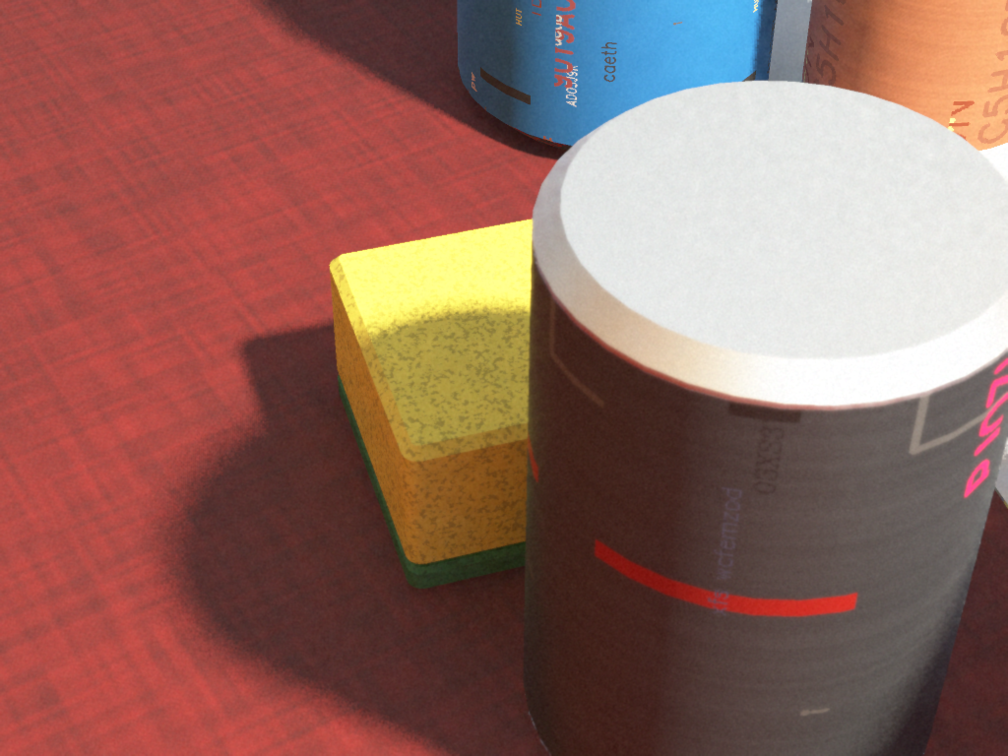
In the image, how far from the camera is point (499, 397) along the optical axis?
0.343 metres

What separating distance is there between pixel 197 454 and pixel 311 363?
0.036 meters

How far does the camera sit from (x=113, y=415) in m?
0.393

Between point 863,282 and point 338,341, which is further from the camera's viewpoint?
point 338,341

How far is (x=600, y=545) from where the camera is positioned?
0.276 metres

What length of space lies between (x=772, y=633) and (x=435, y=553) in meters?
0.095

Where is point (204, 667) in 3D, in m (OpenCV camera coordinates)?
(-0.055, 0.054, 0.343)

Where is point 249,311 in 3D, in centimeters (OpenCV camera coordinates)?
(-5.7, -1.5, 41.9)

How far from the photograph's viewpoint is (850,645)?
0.907 ft

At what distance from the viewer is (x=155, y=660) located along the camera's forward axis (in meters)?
0.345

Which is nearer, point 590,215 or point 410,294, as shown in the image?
point 590,215

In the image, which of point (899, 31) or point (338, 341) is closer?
point (338, 341)

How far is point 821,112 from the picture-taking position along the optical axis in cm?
28.4

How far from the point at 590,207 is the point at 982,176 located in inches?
2.29

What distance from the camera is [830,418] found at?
0.243m

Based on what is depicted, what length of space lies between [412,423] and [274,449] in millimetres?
58

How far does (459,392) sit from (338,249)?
10.2 cm

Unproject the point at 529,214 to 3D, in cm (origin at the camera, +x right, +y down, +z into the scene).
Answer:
(0.6, -3.9, 44.6)

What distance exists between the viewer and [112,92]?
484 mm

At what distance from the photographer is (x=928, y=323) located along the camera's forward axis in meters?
0.247

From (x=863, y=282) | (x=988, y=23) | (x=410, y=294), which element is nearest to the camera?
(x=863, y=282)

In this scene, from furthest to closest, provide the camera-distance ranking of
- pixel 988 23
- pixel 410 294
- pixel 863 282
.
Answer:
pixel 988 23, pixel 410 294, pixel 863 282

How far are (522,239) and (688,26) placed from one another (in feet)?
0.286
